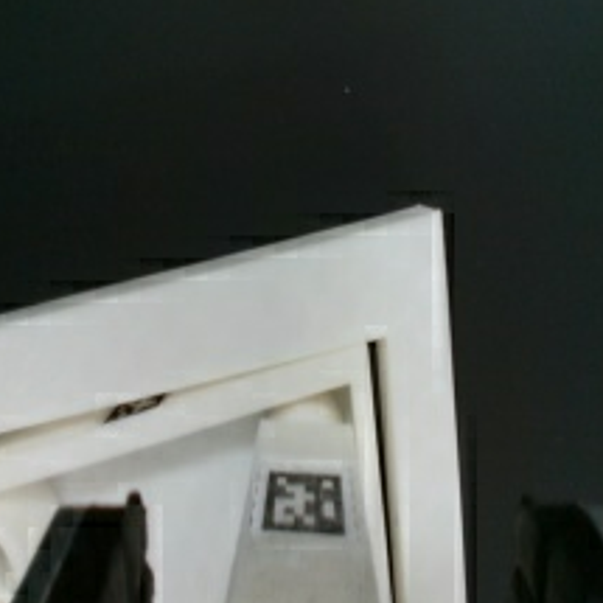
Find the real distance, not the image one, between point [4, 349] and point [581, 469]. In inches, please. 8 inches
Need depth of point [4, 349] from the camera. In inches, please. 6 inches
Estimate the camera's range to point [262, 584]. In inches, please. 4 inches
